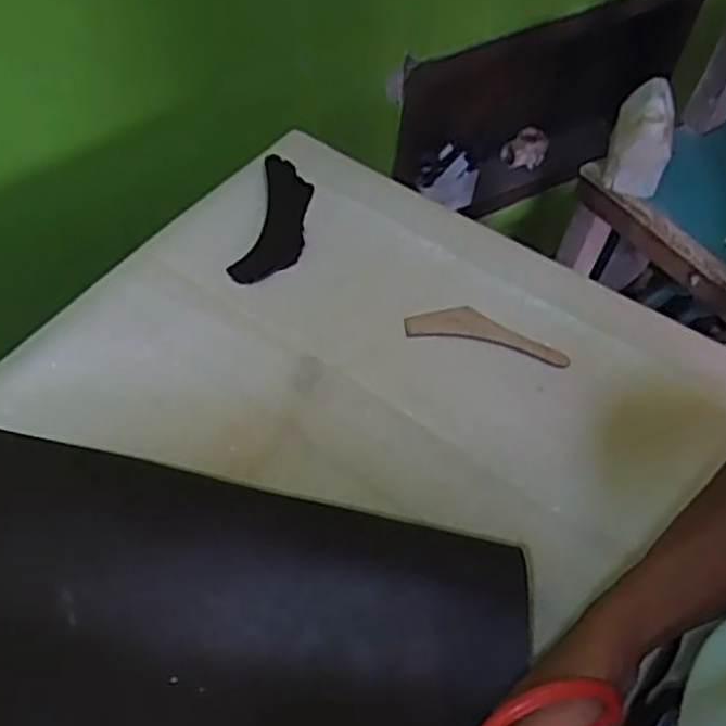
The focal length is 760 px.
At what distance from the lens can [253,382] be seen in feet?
2.214

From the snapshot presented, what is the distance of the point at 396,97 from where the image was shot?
1.290 m

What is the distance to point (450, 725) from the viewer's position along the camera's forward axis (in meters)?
0.487

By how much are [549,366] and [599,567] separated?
199 millimetres

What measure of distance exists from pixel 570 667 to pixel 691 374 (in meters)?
0.364

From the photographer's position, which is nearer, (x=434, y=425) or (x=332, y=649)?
(x=332, y=649)

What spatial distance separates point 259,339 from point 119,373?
13.3 cm

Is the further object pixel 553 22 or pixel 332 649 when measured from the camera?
pixel 553 22

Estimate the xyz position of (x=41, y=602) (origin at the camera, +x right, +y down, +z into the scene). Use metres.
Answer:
(-0.232, 0.173, 0.514)

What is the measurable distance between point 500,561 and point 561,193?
1308mm

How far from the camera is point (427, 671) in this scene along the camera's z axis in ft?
1.690

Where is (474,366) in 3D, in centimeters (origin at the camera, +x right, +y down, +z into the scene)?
(10.1, 0.5, 71.2)

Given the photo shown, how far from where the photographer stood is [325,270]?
775 mm

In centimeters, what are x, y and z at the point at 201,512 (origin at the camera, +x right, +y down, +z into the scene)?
(-12.5, 11.6, 56.9)

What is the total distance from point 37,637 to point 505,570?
339 millimetres

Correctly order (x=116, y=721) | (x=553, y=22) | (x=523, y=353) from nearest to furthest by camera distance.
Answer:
(x=116, y=721), (x=523, y=353), (x=553, y=22)

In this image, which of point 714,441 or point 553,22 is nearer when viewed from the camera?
point 714,441

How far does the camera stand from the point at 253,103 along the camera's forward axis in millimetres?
1273

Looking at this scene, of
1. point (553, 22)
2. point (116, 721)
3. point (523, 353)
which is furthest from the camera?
point (553, 22)

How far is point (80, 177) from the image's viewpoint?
1.123 metres

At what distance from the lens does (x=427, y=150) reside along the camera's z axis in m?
1.459

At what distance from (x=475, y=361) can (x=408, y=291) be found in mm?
100

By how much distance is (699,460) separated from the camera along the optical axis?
65.9cm
